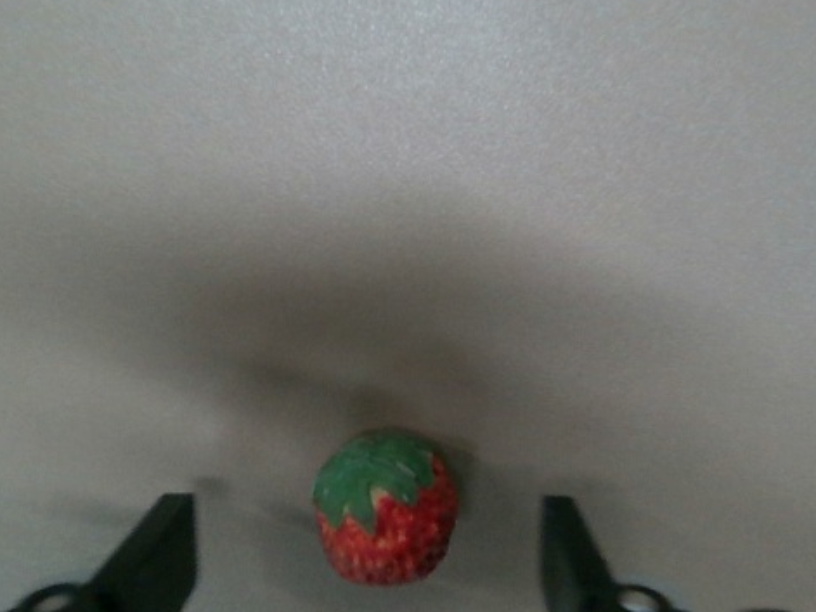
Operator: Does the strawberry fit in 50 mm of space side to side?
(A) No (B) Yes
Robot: (B) Yes
